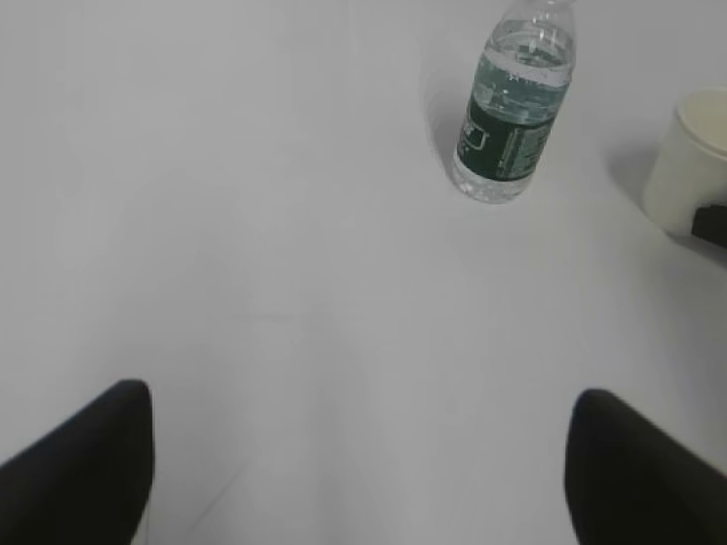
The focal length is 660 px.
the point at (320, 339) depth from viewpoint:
39.5 cm.
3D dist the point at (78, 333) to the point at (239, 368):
9.7 cm.
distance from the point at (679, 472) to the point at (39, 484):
8.3 cm.
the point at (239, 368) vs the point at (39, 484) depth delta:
29.6 cm.
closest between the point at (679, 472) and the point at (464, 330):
The point at (679, 472).
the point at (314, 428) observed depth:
36.2 cm.
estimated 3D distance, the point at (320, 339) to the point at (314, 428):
5.5 cm.
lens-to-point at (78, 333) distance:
38.4 cm.
